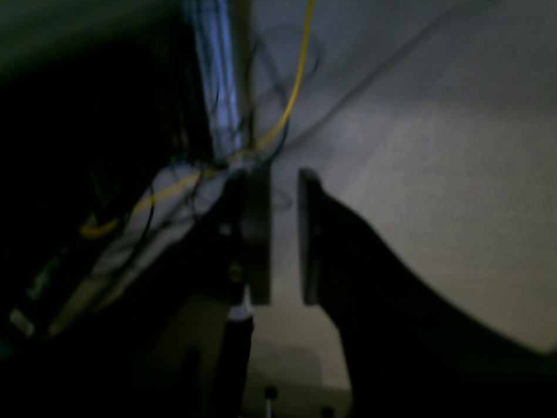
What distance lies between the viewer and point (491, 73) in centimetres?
16.9

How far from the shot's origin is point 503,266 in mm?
241

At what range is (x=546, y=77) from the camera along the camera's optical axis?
6.52 inches

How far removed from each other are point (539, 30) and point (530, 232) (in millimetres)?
132

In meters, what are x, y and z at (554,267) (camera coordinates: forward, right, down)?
(0.235, 0.205, 0.043)

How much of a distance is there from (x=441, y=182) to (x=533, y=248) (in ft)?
0.298

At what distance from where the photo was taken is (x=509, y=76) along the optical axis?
0.168m

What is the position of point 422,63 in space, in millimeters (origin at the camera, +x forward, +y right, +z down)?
(172, 78, -79)

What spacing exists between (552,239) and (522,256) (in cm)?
2.1

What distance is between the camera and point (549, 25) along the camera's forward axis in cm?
15.3

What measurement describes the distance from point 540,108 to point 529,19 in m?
0.049

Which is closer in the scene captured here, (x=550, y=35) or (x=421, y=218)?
(x=550, y=35)

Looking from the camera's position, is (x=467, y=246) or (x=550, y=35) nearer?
(x=550, y=35)

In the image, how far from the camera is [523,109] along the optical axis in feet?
0.579

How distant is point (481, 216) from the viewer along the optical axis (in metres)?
0.219

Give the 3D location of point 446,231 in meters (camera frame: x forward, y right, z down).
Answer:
(0.230, 0.121, 0.016)

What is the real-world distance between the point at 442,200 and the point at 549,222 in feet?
0.240

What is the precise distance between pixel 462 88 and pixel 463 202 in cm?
7.8

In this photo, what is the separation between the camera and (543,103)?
0.173 m

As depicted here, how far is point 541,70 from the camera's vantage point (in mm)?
164
